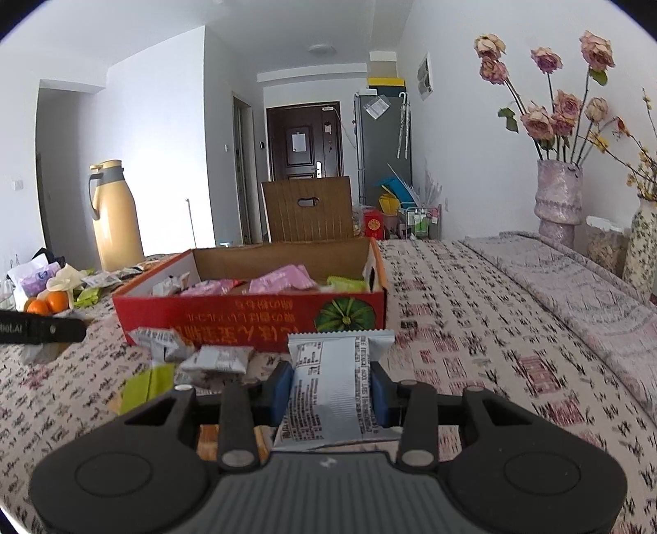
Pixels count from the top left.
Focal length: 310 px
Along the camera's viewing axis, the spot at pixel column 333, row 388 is 11.8 cm out.
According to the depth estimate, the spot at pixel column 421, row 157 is 241.3 cm from the camera.
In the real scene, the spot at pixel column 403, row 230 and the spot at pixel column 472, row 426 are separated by 219.9 cm, point to point.
